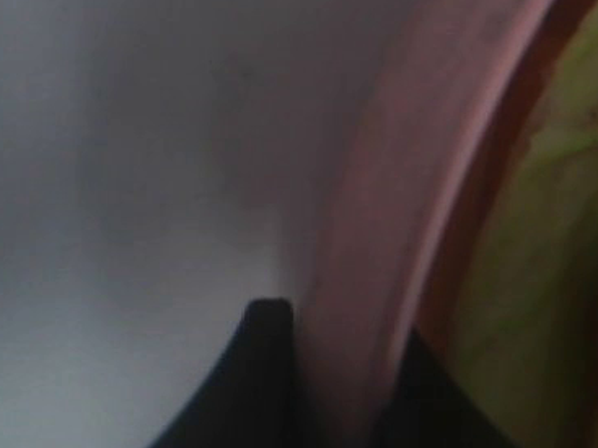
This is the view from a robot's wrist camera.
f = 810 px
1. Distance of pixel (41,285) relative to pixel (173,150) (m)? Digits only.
0.032
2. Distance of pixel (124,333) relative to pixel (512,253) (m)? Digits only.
0.075
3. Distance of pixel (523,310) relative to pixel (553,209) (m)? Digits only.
0.015
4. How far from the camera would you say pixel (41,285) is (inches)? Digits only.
5.7
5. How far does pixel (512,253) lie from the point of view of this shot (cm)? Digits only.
11.4
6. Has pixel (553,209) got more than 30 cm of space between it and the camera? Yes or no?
No.
